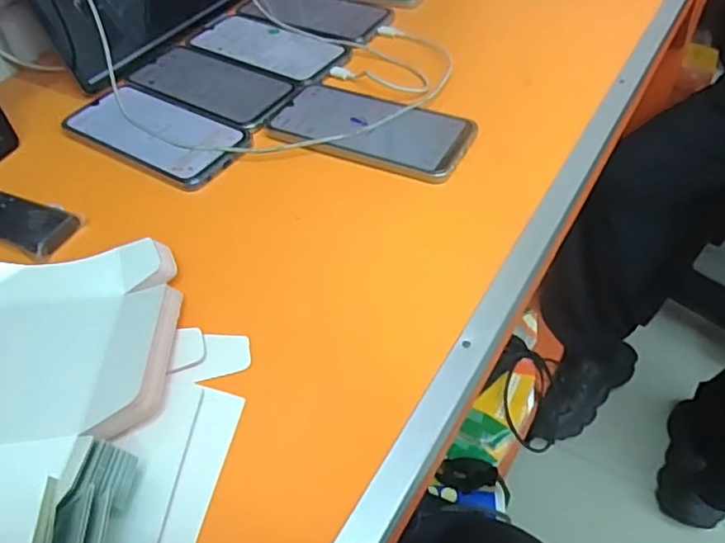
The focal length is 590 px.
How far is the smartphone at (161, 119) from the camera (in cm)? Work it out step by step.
Edge pixels: (82, 107), (226, 165)
Physical span across the line of sight ≈ 13.8 cm
Apparent span = √((226 − 82)² + (165 − 107)²) = 155 px
Depth = focal length × physical span / apparent span = 590 × 13.8 / 155 = 52.5 cm
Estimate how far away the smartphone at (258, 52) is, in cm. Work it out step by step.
Edge pixels: (190, 41), (345, 53)
Physical span across the line of sight ≈ 16.2 cm
Apparent span = √((345 − 190)² + (53 − 41)²) = 155 px
Depth = focal length × physical span / apparent span = 590 × 16.2 / 155 = 61.7 cm
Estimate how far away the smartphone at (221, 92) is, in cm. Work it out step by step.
Edge pixels: (128, 78), (293, 89)
Physical span across the line of sight ≈ 16.0 cm
Apparent span = √((293 − 128)² + (89 − 78)²) = 165 px
Depth = focal length × physical span / apparent span = 590 × 16.0 / 165 = 57.2 cm
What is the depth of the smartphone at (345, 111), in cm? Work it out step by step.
Edge pixels: (280, 110), (462, 155)
Physical span across the line of sight ≈ 16.1 cm
Apparent span = √((462 − 280)² + (155 − 110)²) = 187 px
Depth = focal length × physical span / apparent span = 590 × 16.1 / 187 = 50.8 cm
